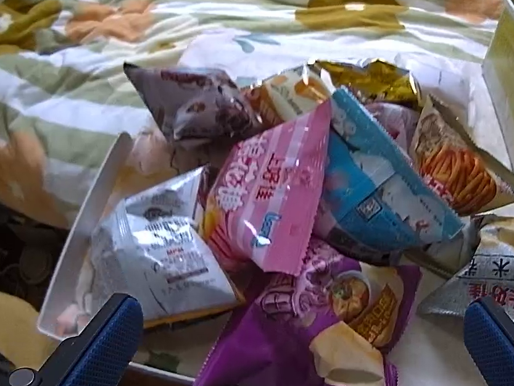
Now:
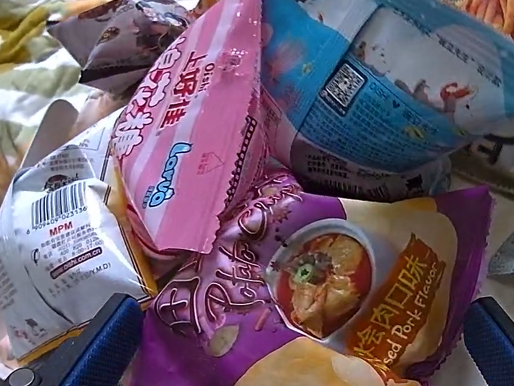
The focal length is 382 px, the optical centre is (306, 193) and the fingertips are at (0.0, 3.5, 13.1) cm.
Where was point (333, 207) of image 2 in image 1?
[355, 265]
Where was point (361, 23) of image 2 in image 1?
[384, 179]
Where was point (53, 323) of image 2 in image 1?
[153, 312]
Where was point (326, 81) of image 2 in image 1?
[359, 202]
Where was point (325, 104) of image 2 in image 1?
[357, 213]
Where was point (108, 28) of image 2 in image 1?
[197, 101]
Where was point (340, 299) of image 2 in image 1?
[354, 308]
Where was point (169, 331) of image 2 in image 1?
[264, 317]
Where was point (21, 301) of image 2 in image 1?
[130, 294]
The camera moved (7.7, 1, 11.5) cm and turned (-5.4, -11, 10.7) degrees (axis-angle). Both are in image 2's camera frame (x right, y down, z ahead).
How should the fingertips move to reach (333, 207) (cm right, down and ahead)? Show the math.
Match in image 1: (355, 265)
Lens distortion: small
Corrected for the turn = (355, 265) rotated by (5.4, 11, -10.7) degrees = (441, 213)
Disparity in x = 441 - 333 = 108 px
Pixels from centre = 441 - 306 = 135 px
Depth = (focal length * move right - pixels from centre * move ahead) / disparity = (382 * 7.7 - 135 * 11.5) / 108 = (2941.4 - 1552.5) / 108 = 1388.9 / 108 = 12.9 cm
Right of the camera = (x - centre x) * depth / focal length = (333 - 306) * 12.9 / 382 = 0.9 cm
Down from the camera = (y - centre y) * depth / focal length = (207 - 193) * 12.9 / 382 = 0.5 cm
From the fingertips = (right, down, depth) - fingertips = (0.9, 0.5, 12.9) - (0.0, 3.5, 13.1) = (0.9, -3.0, -0.2) cm
Between the fingers? no
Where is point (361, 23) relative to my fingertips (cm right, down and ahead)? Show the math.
Match in image 1: (384, 179)
Lens distortion: large, but it mostly cancels out here
Corrected for the turn = (384, 179) rotated by (5.4, 11, -10.7) degrees = (458, 118)
Disparity in x = 458 - 361 = 97 px
Pixels from centre = 458 - 306 = 152 px
Depth = (focal length * move right - pixels from centre * move ahead) / disparity = (382 * 7.7 - 152 * 11.5) / 97 = (2941.4 - 1748) / 97 = 1193.4 / 97 = 12.3 cm
Right of the camera: about 1.9 cm
Down from the camera: about -5.9 cm
From the fingertips = (right, down, depth) - fingertips = (1.9, -5.9, 12.3) - (0.0, 3.5, 13.1) = (1.9, -9.4, -0.8) cm
Between the fingers? no
